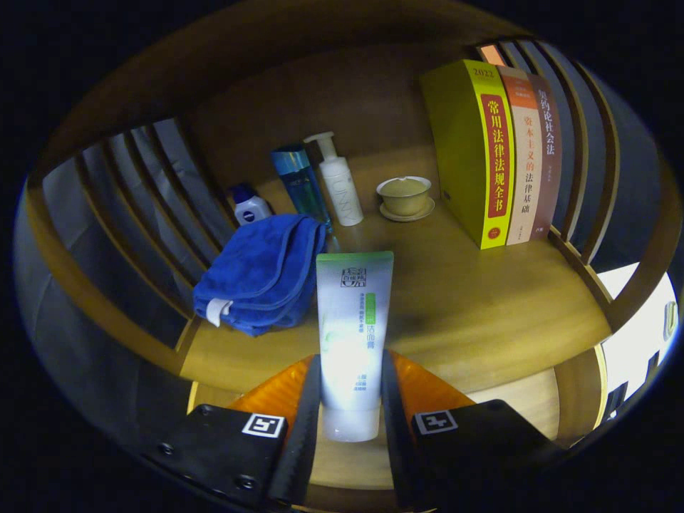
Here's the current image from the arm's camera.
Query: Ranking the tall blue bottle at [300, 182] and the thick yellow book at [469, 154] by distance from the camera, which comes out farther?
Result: The tall blue bottle
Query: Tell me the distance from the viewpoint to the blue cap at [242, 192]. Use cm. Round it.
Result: About 37 cm
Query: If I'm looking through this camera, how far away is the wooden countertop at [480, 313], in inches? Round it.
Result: About 8 in
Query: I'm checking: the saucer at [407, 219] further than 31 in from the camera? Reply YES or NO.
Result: NO
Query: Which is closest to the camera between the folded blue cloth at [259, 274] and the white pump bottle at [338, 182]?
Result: The folded blue cloth
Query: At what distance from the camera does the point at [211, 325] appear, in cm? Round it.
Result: About 29 cm
